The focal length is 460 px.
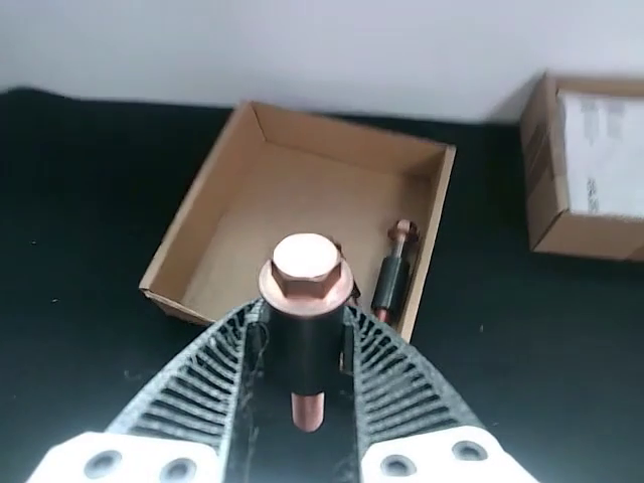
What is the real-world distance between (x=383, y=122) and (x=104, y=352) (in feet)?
0.89

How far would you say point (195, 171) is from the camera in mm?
366

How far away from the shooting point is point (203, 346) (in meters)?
0.10

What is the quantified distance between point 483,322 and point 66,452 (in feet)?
0.87

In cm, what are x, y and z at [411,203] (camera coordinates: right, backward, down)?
(6.9, -33.6, -2.3)

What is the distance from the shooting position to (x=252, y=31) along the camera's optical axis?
32.0 cm

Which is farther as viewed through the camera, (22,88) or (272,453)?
(22,88)

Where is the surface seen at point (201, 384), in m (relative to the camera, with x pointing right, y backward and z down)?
(-0.023, -0.092, 0.030)

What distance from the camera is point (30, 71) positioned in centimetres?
38.2

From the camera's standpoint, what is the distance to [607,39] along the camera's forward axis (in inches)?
11.54

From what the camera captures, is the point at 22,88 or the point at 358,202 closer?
the point at 358,202

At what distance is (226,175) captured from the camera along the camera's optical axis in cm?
33.0

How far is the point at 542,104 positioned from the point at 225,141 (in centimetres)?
22.3

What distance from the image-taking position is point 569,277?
304mm

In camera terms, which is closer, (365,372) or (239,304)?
(365,372)

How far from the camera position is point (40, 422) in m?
0.28

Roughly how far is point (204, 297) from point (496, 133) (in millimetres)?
258

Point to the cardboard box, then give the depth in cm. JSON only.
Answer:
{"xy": [302, 190], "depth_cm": 34.9}
